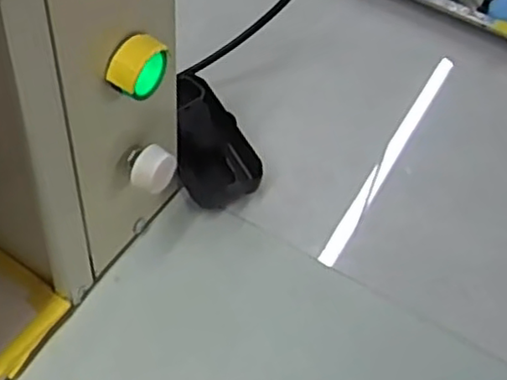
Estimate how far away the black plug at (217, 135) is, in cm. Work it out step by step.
Endpoints: (179, 74), (252, 194)
True size: about 9.7 cm
Apparent size = sqrt((252 - 179)^2 + (194 - 74)^2) = 140 px
Focal length: about 650 px
Distance from the camera = focal length * true size / apparent size = 650 * 9.7 / 140 = 45.0 cm
